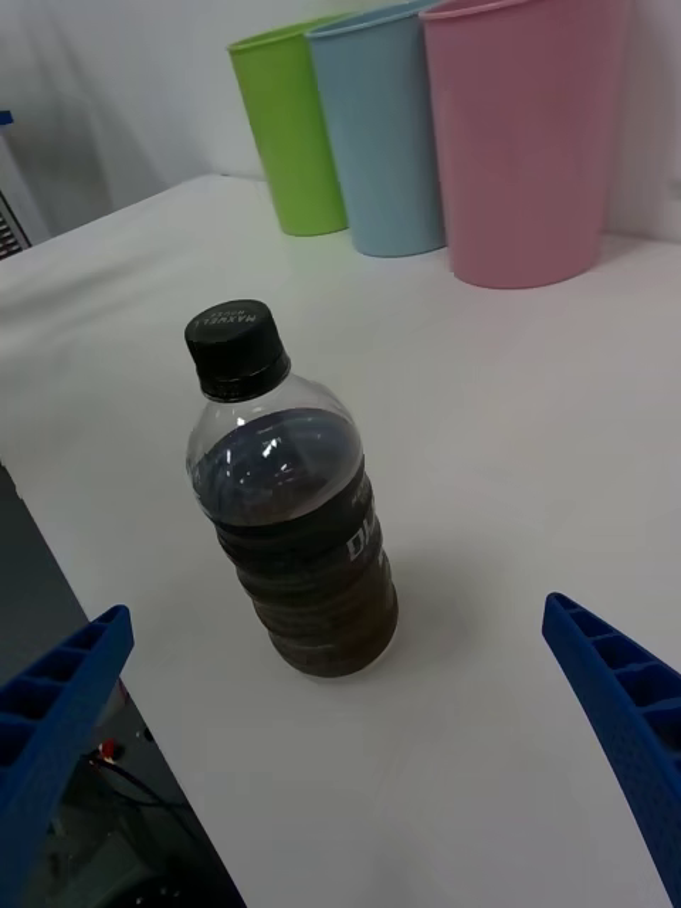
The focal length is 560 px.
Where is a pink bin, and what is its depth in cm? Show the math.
Location: (525, 118)
Edges: (437, 144), (612, 144)
Size in pixels = 612 − 437 = 175 px
Real size ≈ 14.8 cm
Distance = focal length × real size ÷ size in pixels = 560 × 14.8 ÷ 175 = 47.4 cm
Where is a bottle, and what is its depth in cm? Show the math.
Location: (283, 477)
Edges: (214, 524), (361, 450)
Size in pixels = √((361 − 214)² + (524 − 450)²) = 165 px
Real size ≈ 6.2 cm
Distance = focal length × real size ÷ size in pixels = 560 × 6.2 ÷ 165 = 21.0 cm
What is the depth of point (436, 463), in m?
0.378
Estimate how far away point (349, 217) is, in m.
0.661
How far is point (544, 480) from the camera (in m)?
0.346
